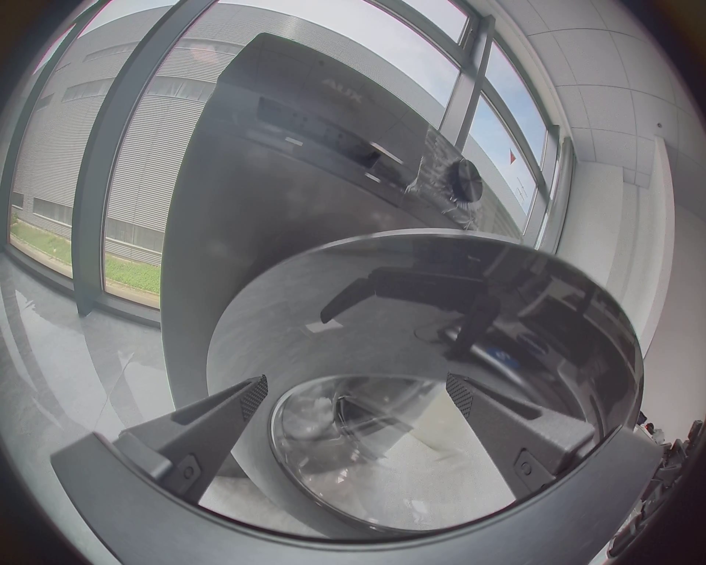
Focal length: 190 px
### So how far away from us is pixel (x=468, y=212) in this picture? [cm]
23.1 centimetres, roughly.

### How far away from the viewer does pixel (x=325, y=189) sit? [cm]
About 16.6 centimetres.

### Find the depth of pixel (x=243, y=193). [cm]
That's 14.2 centimetres.

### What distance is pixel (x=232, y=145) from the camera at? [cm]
It's 12.2 centimetres away.

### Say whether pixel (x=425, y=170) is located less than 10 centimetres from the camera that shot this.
no

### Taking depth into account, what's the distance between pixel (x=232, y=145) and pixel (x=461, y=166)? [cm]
Just about 26.4 centimetres.

